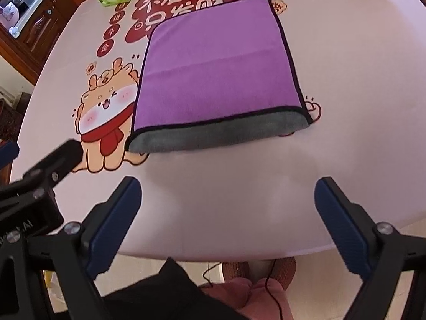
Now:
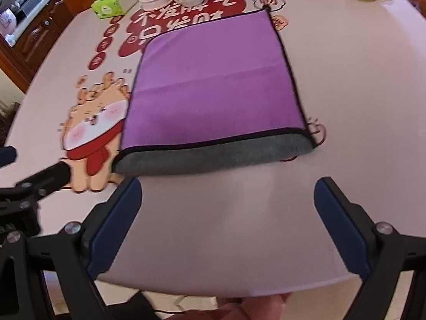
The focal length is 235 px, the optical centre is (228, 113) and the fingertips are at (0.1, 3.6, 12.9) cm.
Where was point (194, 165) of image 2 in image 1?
[201, 141]
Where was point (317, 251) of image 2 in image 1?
[314, 219]
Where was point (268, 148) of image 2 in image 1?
[268, 124]
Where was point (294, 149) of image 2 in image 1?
[291, 125]
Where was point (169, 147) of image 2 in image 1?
[178, 125]
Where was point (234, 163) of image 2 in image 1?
[237, 138]
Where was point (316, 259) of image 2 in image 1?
[314, 227]
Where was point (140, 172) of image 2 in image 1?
[152, 150]
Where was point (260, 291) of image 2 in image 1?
[264, 256]
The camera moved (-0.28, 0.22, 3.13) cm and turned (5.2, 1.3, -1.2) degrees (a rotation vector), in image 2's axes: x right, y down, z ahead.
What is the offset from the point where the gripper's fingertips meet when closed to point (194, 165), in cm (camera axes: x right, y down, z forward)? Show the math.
Same point in image 1: (201, 141)
Lens distortion: small
Corrected for the turn = (201, 141) rotated by (-5.2, -1.3, 1.2) degrees = (194, 162)
Disparity in y = 162 - 165 = -3 px, too small to triangulate
Estimated depth ≈ 30.6 cm
Right of the camera ≈ -4.5 cm
Down from the camera ≈ 7.0 cm
Offset = (right, down, depth) - fingertips = (-4.5, 7.0, 30.6) - (0.1, 3.6, 12.9) = (-4.6, 3.4, 17.7) cm
Between the fingers? no
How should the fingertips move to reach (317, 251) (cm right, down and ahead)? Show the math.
Same point in image 1: (314, 219)
Lens distortion: too large to triangulate
Estimated depth ≈ 22.5 cm
Right of the camera ≈ 10.4 cm
Down from the camera ≈ 16.0 cm
Offset = (right, down, depth) - fingertips = (10.4, 16.0, 22.5) - (0.1, 3.6, 12.9) = (10.3, 12.4, 9.6) cm
Between the fingers? no
